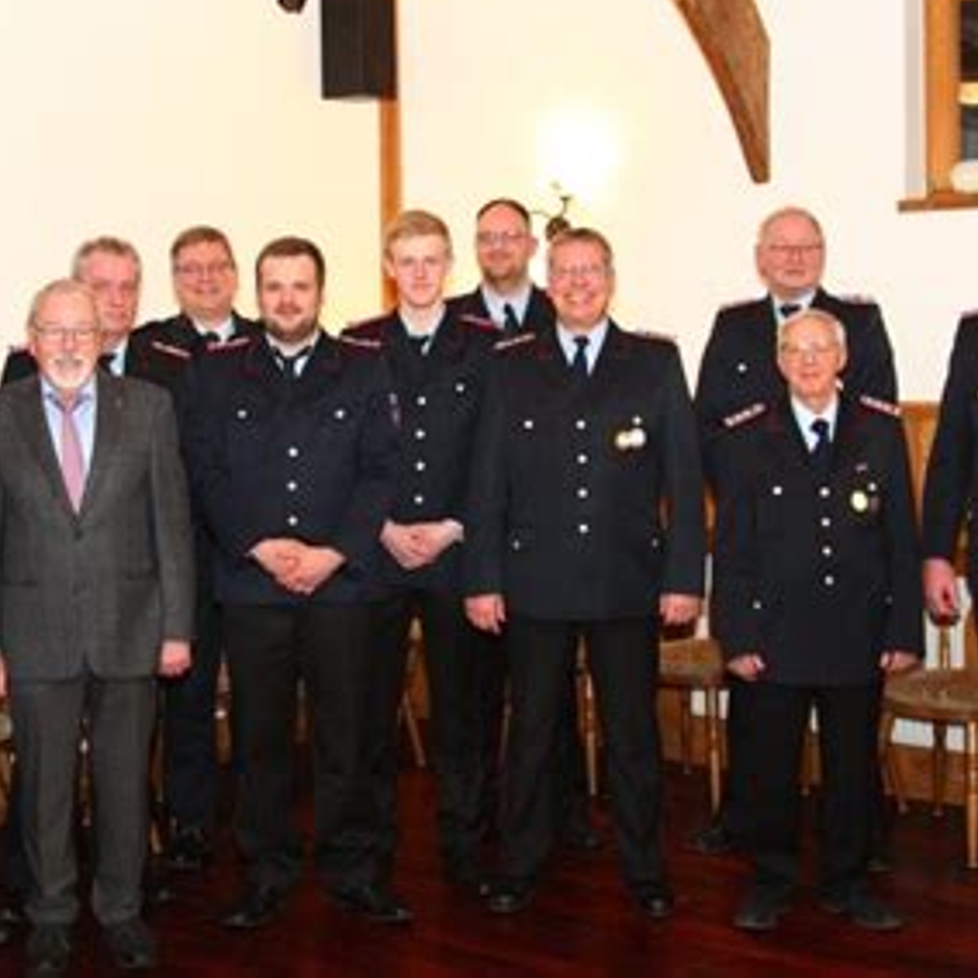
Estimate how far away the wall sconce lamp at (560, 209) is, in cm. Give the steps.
Edge pixels: (555, 180), (550, 241)
Physical size: about 22.7 cm
Size in pixels = sqrt((555 - 550)^2 + (241 - 180)^2) = 61 px
Focal length: about 1820 px
Distance = focal length * physical size / size in pixels = 1820 * 22.7 / 61 = 677.3 cm
